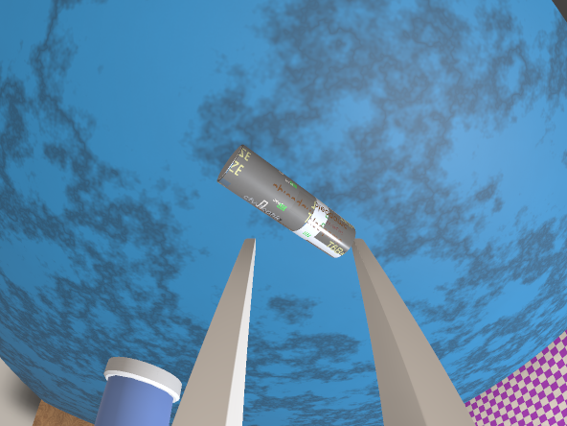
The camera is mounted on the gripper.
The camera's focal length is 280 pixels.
<question>For this image, determine the depth of the battery at (285, 201). Measure in centimetres. Tell me briefly.</question>
<answer>11.2 centimetres from the camera.</answer>
<question>Can you tell me which is farther away, point (424, 147) or point (285, 274)? Answer in a sentence.</question>
<answer>It would be point (285, 274).</answer>
<question>Between point (87, 360) and point (337, 109), what's closest to the camera? Answer in a sentence.</question>
<answer>It looks like point (337, 109) is nearer.</answer>
<question>Determine whether point (56, 132) is positioned at a distance of less than 4 centimetres from the camera. Return a boolean.</question>
<answer>False</answer>
<question>depth of point (444, 72)
Measure in centimetres. Answer in a sentence.</question>
<answer>Point (444, 72) sits about 9.7 centimetres away.</answer>
